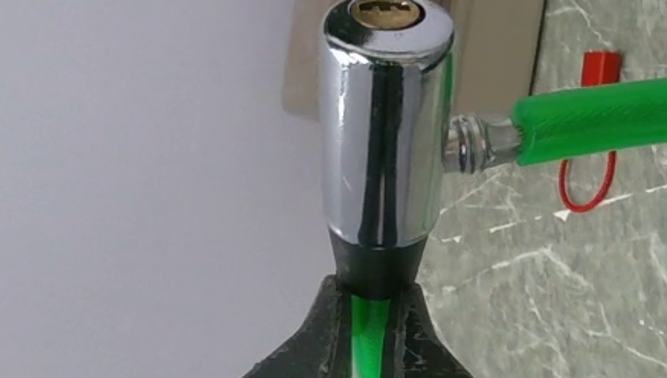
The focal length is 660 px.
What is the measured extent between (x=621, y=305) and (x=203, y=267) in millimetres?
459

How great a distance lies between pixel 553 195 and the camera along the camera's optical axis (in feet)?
1.964

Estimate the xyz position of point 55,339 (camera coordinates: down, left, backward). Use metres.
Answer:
(0.155, 0.283, -0.704)

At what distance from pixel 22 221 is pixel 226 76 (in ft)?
0.894

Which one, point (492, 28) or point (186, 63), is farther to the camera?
point (186, 63)

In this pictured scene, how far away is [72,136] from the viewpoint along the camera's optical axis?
29.29 inches

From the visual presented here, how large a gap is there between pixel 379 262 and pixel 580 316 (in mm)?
470

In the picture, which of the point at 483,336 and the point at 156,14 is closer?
the point at 483,336

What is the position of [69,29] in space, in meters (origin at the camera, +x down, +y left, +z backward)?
(-0.173, 0.285, -0.762)

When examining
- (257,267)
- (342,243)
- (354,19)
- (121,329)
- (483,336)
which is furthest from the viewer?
(257,267)

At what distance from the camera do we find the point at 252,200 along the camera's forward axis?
793 mm

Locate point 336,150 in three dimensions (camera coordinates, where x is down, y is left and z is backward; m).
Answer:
(-0.006, -0.001, -0.109)

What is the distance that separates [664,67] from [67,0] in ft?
2.041

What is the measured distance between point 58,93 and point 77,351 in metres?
0.275

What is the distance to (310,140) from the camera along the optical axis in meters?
0.829

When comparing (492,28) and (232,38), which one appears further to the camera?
(232,38)

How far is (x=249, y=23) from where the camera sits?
82.8cm

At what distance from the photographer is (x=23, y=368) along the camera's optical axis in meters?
0.690

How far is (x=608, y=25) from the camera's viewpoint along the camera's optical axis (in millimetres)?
559

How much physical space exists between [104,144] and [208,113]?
118mm

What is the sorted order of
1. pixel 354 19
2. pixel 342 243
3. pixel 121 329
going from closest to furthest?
pixel 354 19, pixel 342 243, pixel 121 329

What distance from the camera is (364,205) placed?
0.373ft

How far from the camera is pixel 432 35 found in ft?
0.322
